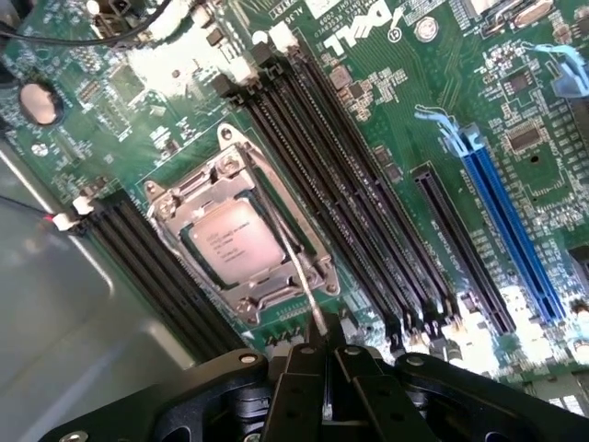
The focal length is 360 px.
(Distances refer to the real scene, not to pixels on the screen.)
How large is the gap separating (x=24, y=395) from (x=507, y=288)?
231 millimetres

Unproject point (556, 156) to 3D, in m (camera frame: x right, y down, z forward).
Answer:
(0.104, -0.027, 0.142)

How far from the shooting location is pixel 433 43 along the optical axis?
0.136m

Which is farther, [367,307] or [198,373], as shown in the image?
[367,307]

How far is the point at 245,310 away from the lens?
0.209 meters

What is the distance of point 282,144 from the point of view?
0.164 metres

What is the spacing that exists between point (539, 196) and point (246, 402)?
0.461 ft

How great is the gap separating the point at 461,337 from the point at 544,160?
0.277 feet

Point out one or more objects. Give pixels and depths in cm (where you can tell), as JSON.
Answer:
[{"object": "cpu", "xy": [238, 244], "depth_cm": 18.7}, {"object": "green motherboard", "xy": [415, 110]}, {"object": "thin metal socket lever", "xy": [300, 275], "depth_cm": 18.7}, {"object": "metal retention bracket", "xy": [175, 197], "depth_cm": 18.9}]

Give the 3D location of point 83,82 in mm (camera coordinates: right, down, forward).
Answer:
(-106, -72, 179)

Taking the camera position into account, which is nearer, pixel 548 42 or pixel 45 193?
pixel 548 42

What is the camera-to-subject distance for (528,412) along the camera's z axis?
7.8 cm

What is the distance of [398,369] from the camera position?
10.0 centimetres

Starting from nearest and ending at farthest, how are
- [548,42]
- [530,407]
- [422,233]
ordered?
[530,407] < [548,42] < [422,233]

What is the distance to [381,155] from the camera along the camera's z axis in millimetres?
157

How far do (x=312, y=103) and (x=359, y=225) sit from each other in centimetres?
5.9

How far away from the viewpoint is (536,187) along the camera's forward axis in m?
0.149

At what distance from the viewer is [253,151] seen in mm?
171
